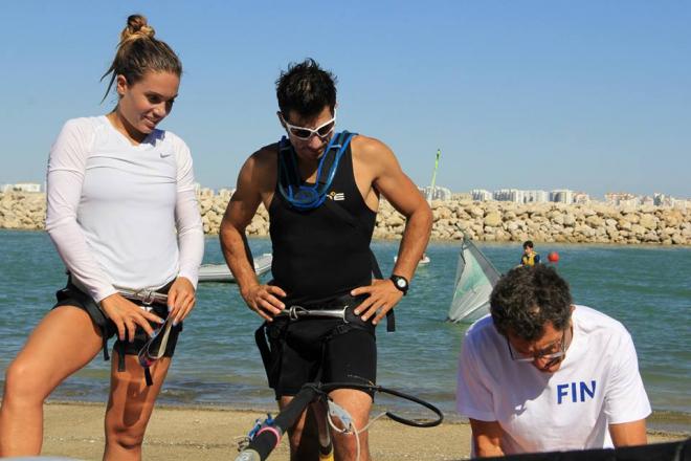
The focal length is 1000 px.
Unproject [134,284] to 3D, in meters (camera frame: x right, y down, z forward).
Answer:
(-0.84, 0.22, 4.01)

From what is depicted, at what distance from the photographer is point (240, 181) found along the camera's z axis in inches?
177

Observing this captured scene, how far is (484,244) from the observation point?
6184 centimetres

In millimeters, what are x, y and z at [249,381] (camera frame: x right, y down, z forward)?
(-1127, 1779, 11805)

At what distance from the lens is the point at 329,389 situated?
10.5ft

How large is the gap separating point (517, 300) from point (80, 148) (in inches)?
73.1

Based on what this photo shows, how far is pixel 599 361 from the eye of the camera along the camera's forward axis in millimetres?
3488

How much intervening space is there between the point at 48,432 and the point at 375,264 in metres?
4.37

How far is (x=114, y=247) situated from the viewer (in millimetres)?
3998

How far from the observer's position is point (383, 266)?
155 ft

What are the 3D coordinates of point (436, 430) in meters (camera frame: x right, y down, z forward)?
(0.74, 1.64, 8.23)

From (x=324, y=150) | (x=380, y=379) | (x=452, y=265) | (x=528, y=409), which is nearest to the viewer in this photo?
(x=528, y=409)

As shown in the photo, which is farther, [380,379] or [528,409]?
[380,379]

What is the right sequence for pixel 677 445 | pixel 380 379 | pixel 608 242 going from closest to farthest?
1. pixel 677 445
2. pixel 380 379
3. pixel 608 242

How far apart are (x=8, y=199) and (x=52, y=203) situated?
7819cm

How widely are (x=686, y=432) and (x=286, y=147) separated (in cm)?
591

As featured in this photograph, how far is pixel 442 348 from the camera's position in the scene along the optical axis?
55.0 feet

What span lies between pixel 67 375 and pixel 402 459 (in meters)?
3.70

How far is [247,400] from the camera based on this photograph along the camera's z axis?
10.4 m

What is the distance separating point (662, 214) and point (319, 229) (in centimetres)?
6798

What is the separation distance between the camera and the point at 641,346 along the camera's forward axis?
58.0ft

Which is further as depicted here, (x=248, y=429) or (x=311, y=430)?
(x=248, y=429)

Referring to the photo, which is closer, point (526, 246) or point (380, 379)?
point (380, 379)
